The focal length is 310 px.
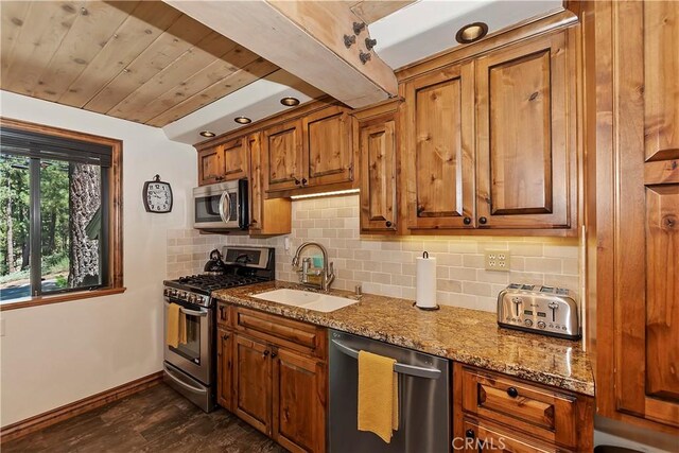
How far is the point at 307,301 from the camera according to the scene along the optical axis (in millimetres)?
2328

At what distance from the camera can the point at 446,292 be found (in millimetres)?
1889

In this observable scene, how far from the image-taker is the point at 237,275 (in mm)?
3053

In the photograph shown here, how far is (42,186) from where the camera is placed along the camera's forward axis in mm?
2369

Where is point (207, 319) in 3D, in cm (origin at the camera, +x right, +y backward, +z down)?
(-102, -235, 72)

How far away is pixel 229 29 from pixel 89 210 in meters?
2.35

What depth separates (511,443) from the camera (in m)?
1.10

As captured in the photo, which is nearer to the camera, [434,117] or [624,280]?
[624,280]

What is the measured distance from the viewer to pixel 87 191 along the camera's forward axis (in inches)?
102

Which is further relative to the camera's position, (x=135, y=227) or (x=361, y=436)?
(x=135, y=227)

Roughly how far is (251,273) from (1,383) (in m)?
1.83

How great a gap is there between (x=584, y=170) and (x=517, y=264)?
613 millimetres

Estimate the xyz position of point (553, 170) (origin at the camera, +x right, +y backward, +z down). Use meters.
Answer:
(0.90, -1.29, -0.24)

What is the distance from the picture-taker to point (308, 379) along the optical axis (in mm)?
1737

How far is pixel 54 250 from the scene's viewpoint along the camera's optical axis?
2.43 meters

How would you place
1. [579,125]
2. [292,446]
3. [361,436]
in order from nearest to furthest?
1. [579,125]
2. [361,436]
3. [292,446]

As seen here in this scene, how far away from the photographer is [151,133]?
9.47 ft

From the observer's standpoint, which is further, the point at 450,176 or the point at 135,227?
the point at 135,227

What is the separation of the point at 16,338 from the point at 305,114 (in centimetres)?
260

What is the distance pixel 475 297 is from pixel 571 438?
2.71 feet

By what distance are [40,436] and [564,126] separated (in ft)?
12.1

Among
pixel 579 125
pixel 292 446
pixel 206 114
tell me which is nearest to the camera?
pixel 579 125

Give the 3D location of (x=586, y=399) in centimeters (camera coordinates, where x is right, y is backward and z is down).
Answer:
(80, -99, 56)
